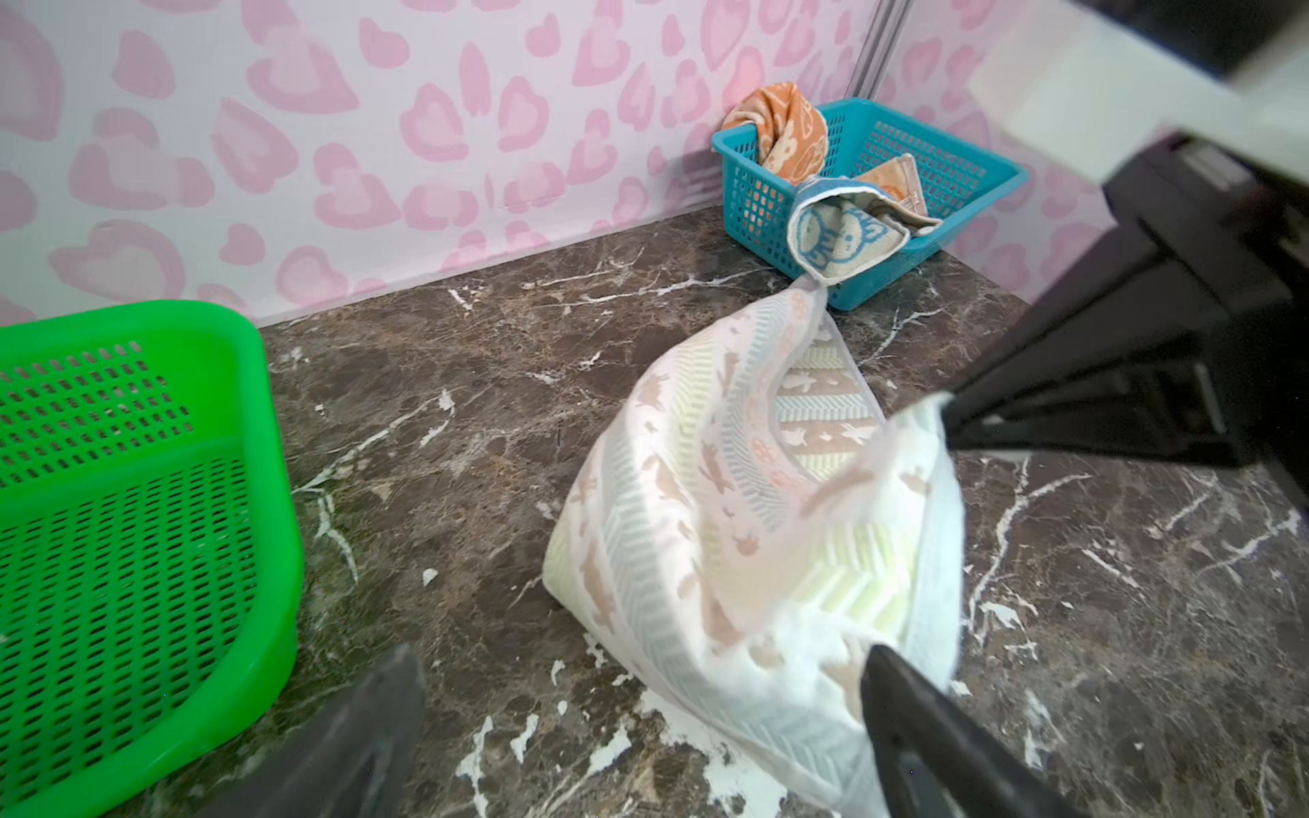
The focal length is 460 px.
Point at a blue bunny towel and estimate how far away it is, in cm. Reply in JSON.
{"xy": [847, 225], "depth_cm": 41.9}
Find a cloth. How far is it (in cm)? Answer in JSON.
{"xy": [774, 109], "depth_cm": 55.8}
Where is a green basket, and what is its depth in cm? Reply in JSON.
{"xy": [152, 557], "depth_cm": 28.1}
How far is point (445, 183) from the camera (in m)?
0.468
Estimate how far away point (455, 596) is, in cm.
29.5
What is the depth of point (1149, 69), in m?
0.083
